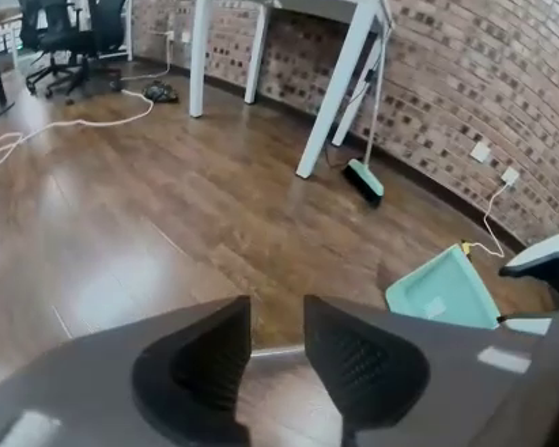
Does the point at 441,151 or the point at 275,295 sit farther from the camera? The point at 441,151
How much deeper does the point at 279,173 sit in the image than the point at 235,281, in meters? ~0.351 meters
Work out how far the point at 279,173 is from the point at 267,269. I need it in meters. ~0.467 meters
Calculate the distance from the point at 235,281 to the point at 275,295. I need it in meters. ~0.108 meters
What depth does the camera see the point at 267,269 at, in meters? ~0.571 meters
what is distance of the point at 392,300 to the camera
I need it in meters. ~0.576 meters
